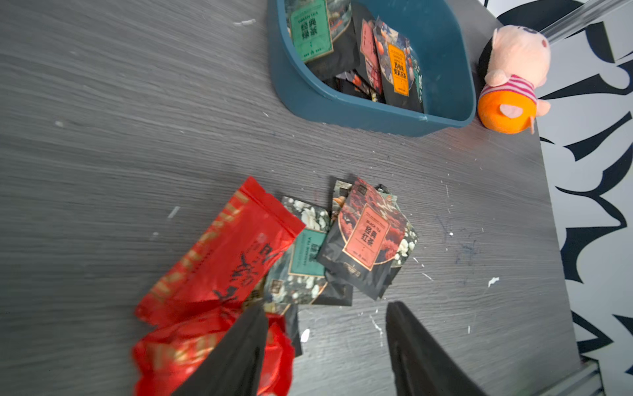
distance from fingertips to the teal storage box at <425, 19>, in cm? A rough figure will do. That's about 35 centimeters.
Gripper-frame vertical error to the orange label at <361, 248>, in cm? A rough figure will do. Move the gripper 5 centimeters down.
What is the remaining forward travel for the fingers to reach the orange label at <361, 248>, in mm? That'd be 103 millimeters.
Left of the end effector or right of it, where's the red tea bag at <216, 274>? The answer is left.
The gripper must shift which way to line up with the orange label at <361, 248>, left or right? Right, I think.
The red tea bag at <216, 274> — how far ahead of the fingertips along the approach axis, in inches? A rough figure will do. 2 inches ahead.
